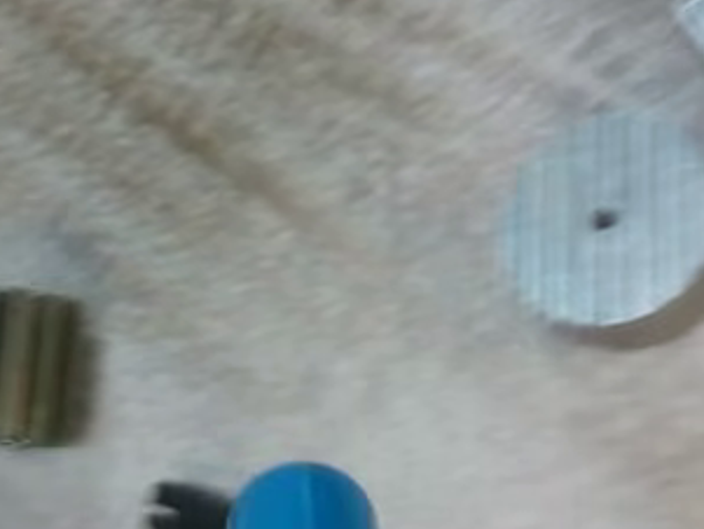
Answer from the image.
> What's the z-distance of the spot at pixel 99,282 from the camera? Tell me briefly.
I'd say 40.8 cm.
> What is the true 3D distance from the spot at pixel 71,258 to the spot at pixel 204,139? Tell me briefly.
5.4 cm or so.
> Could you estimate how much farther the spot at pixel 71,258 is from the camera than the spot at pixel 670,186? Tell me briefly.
By about 9.3 cm.
